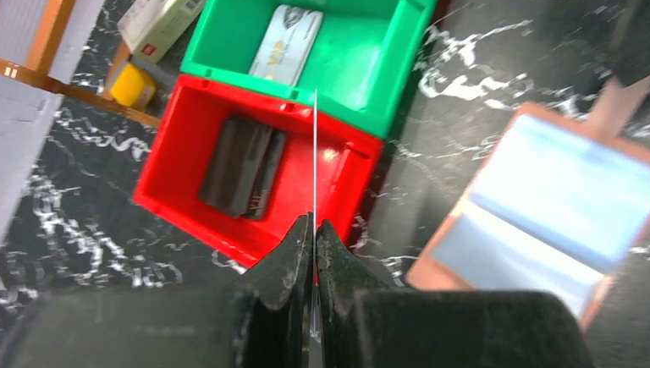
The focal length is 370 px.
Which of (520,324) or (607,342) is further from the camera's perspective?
(607,342)

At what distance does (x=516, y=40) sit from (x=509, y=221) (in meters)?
0.139

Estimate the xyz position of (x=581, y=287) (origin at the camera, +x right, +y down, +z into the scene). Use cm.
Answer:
(16.2, 6.5, 23.0)

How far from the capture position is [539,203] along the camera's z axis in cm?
24.6

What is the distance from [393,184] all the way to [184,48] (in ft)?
0.947

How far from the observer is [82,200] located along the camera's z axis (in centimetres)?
46.7

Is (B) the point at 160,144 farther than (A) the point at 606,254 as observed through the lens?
Yes

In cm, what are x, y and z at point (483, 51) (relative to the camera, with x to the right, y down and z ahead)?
(12.5, -10.5, 28.8)

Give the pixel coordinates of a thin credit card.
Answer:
[315,145]

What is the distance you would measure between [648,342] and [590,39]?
202 millimetres

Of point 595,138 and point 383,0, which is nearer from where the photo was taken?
point 595,138

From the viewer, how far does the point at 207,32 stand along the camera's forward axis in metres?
0.316

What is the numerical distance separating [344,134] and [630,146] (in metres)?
0.188

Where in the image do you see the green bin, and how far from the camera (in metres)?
[366,60], 0.326 metres

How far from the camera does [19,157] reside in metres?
0.527

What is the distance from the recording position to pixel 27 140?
1.733 feet

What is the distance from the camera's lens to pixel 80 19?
0.506 meters

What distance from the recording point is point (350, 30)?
13.25 inches

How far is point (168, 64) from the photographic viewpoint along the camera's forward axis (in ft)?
1.393

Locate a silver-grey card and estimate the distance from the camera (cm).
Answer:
(286, 33), 36.1 cm
